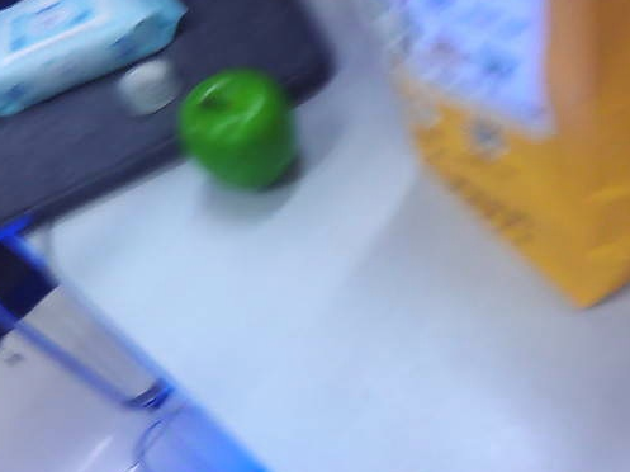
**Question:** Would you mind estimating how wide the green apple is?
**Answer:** 0.08 m.

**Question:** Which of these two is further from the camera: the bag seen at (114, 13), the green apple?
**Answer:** The bag.

